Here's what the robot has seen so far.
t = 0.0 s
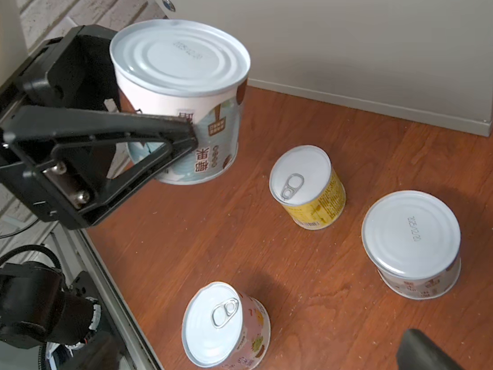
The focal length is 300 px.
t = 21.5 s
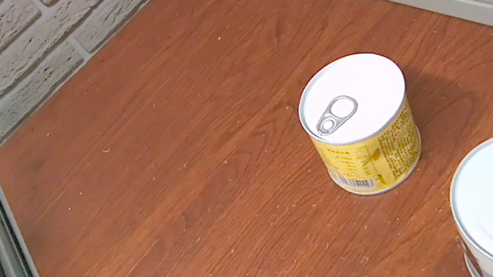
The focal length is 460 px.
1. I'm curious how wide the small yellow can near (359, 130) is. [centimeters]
6.7
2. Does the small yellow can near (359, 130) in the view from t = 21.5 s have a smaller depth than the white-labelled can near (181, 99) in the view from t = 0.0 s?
no
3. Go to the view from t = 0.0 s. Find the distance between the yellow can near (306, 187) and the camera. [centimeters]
33.3
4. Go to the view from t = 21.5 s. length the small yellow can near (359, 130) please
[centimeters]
9.6
